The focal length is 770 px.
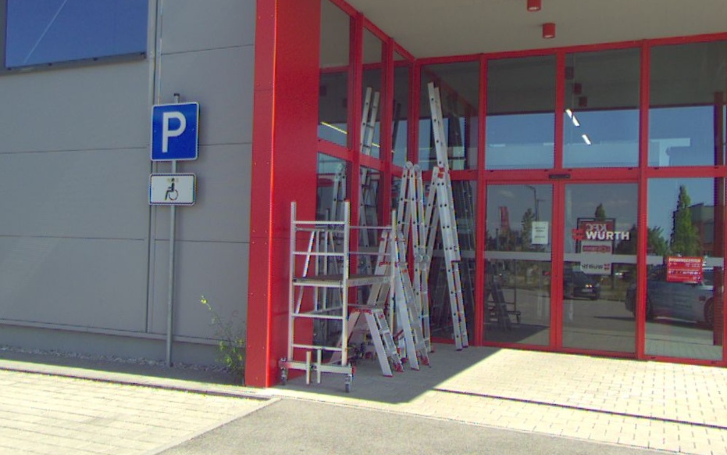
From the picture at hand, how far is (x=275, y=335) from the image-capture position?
735 centimetres

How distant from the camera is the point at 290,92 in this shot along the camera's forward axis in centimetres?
760

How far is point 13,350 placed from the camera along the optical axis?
8582 mm

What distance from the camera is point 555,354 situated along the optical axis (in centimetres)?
1002

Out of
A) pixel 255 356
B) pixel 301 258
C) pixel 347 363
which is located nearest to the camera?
pixel 255 356

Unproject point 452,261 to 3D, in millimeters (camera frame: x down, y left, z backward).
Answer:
(456, -1223, -11055)

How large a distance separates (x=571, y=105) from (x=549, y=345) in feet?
19.8

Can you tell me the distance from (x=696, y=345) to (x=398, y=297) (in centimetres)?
523

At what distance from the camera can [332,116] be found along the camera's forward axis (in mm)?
17066

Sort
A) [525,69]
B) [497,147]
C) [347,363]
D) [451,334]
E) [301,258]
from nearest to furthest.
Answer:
[301,258] → [347,363] → [451,334] → [497,147] → [525,69]

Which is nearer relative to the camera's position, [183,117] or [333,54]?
[183,117]

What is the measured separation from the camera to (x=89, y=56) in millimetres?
8678

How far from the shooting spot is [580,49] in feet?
36.0

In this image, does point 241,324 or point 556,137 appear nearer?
point 241,324

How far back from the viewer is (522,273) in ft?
43.6

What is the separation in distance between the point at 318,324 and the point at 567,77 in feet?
21.1

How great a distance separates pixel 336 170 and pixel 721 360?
17.2 ft

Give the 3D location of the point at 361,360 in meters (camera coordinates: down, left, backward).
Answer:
(1.42, 0.04, -8.64)

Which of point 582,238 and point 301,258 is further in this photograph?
point 582,238

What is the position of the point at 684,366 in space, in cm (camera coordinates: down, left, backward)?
(158, -375, -968)

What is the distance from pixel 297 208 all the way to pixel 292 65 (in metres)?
1.39

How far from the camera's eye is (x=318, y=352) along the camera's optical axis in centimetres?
861

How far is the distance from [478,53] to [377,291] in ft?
13.0
